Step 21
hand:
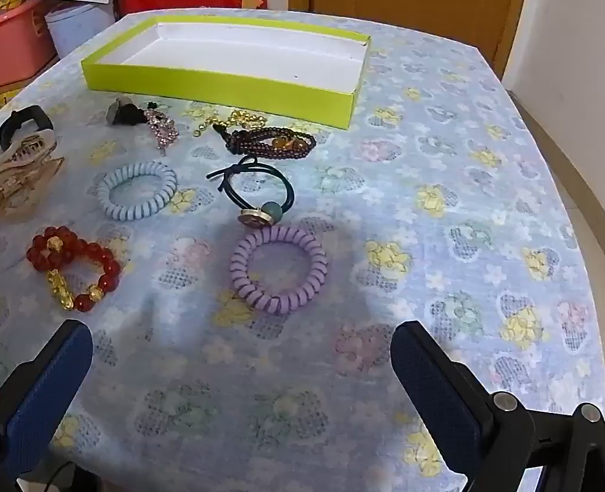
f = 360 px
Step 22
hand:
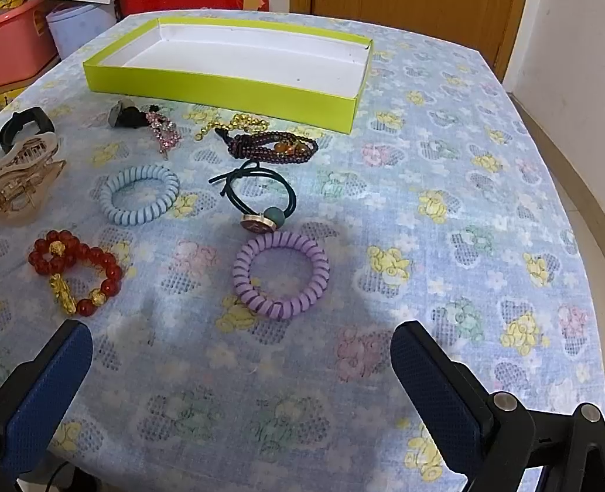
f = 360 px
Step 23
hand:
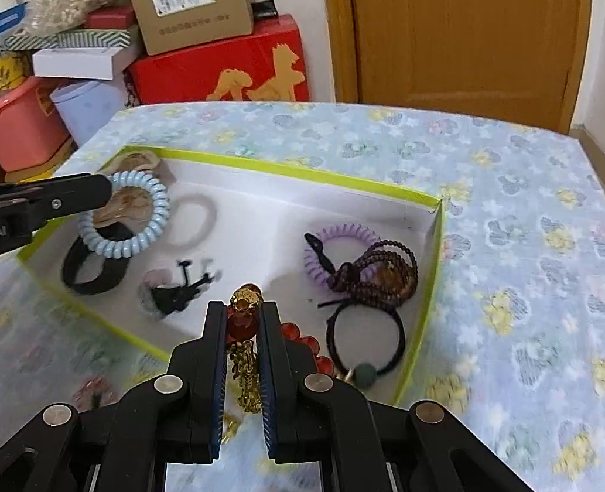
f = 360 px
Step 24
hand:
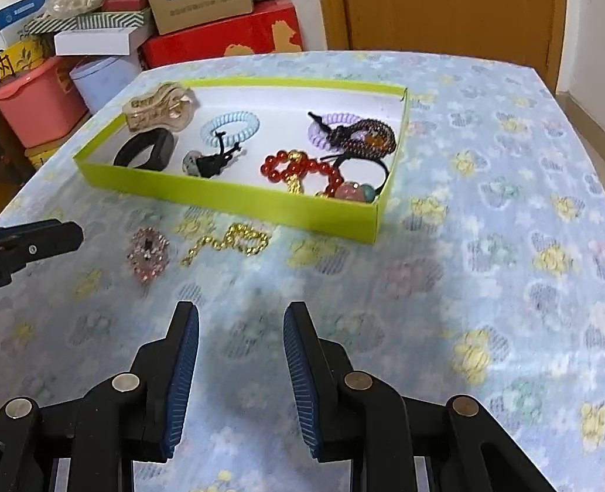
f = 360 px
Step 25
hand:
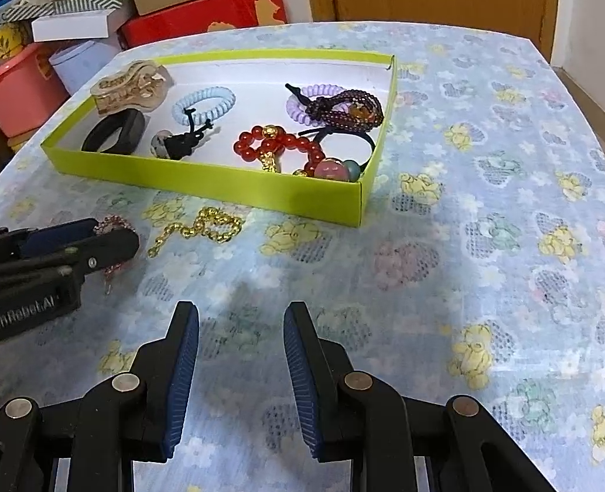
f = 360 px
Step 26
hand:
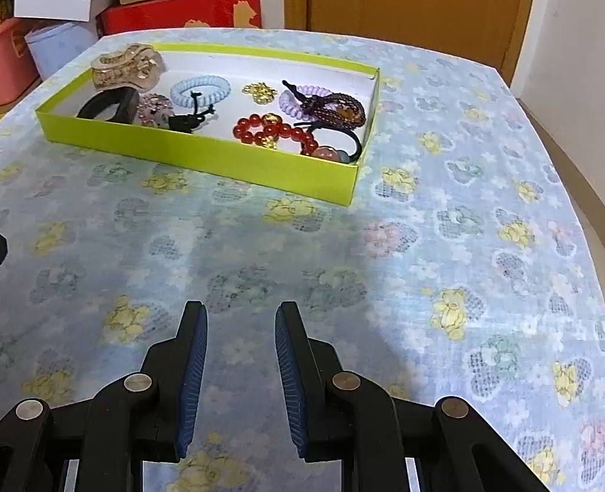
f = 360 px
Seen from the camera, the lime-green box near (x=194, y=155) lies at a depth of 9 inches.
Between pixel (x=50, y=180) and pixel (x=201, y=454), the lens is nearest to pixel (x=201, y=454).
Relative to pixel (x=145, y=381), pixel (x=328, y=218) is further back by 6 inches.
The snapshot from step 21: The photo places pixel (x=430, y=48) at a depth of 17 inches.
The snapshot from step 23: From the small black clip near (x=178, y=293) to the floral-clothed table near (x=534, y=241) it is 10 inches.
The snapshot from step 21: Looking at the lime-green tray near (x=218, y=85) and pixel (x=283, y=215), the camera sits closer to pixel (x=283, y=215).
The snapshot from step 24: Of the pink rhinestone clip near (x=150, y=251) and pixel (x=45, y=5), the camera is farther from pixel (x=45, y=5).
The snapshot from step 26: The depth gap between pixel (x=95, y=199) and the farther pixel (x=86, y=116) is 2 inches.
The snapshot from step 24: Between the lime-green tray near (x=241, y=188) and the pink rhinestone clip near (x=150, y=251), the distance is 3 inches.
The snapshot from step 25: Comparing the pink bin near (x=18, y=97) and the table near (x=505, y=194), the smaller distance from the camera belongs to the table.
